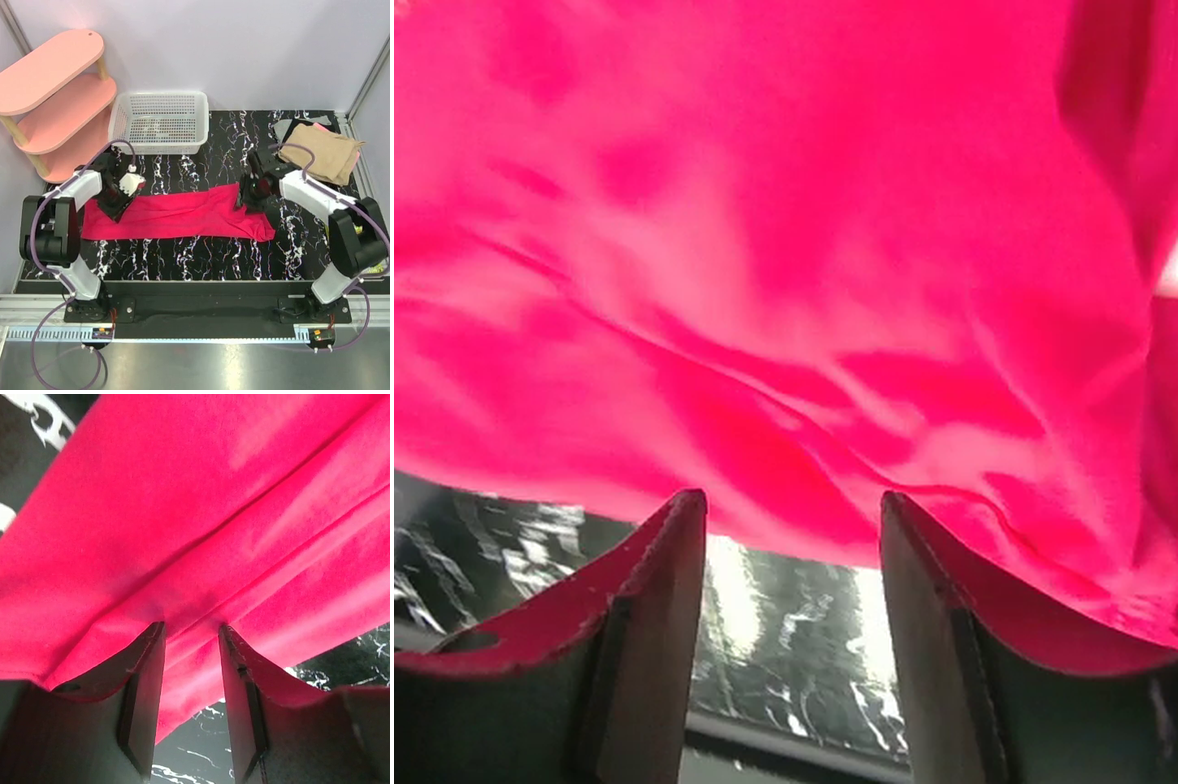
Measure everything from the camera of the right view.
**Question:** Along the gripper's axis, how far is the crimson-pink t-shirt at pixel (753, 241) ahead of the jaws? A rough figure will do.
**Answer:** 6 centimeters forward.

